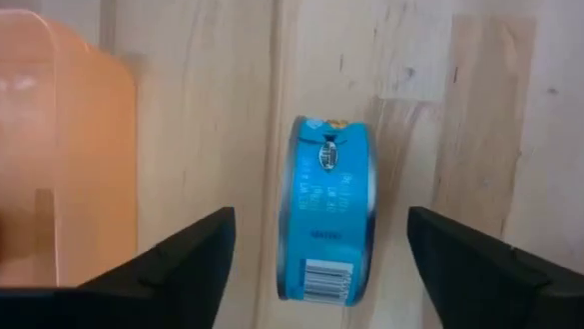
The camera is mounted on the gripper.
In this image, the depth of the point at x=229, y=225 is roughly 10cm.
In this image, the depth of the point at x=203, y=311 is roughly 8cm.
In this image, the depth of the point at x=497, y=23 is roughly 17cm.
In this image, the depth of the point at x=80, y=129 is roughly 16cm.
In this image, the depth of the point at x=379, y=70 is roughly 18cm.
